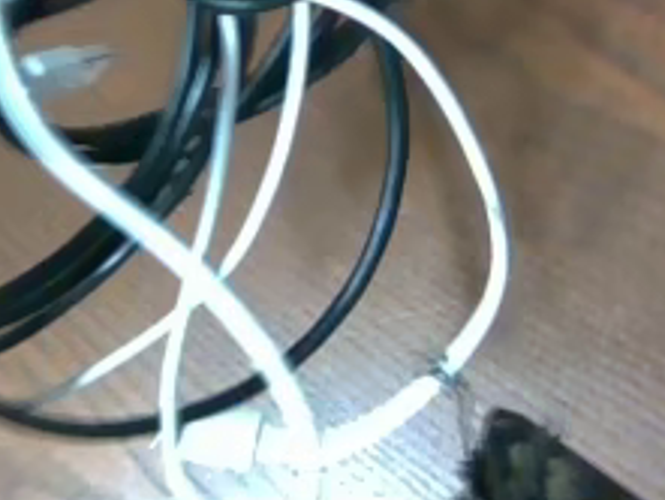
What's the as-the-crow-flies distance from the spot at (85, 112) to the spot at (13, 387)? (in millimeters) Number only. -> 110
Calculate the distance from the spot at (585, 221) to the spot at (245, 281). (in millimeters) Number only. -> 108
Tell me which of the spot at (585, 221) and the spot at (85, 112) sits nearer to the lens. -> spot at (585, 221)
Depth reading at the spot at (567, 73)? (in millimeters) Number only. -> 303
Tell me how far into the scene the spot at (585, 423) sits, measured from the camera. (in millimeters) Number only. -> 292
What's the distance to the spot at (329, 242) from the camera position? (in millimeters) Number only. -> 325
